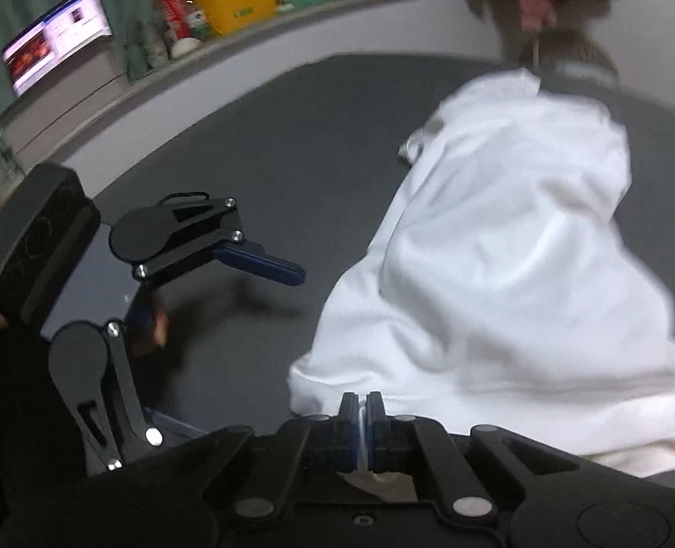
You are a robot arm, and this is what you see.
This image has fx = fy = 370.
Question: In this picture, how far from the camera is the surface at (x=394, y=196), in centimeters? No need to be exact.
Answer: 31 cm.

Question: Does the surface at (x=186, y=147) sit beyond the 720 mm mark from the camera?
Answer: No.

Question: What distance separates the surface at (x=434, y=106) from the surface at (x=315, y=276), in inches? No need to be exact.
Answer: 12 in.

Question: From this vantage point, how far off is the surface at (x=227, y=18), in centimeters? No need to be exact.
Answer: 81 cm.

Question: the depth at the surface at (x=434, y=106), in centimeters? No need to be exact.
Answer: 44 cm.

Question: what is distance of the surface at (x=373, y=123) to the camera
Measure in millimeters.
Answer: 433 mm.

